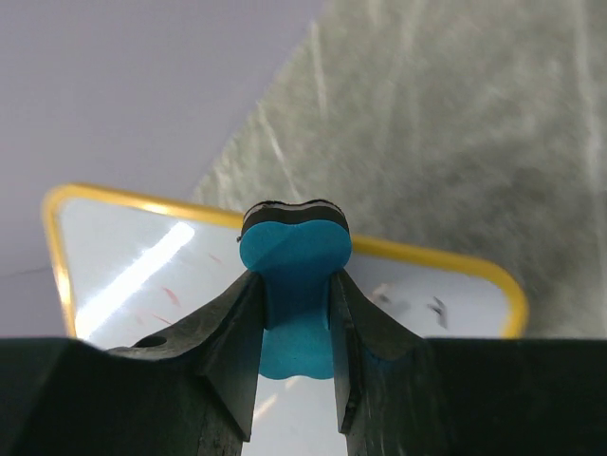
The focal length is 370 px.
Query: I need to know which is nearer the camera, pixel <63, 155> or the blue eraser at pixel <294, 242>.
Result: the blue eraser at pixel <294, 242>
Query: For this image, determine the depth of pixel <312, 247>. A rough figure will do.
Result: 124 mm
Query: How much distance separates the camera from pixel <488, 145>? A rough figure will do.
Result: 162 mm
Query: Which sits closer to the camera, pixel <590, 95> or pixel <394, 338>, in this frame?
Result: pixel <394, 338>
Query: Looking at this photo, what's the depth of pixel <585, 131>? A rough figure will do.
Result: 133 mm
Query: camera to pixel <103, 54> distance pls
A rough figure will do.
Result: 226 mm
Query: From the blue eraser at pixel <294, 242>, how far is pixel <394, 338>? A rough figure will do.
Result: 54 mm
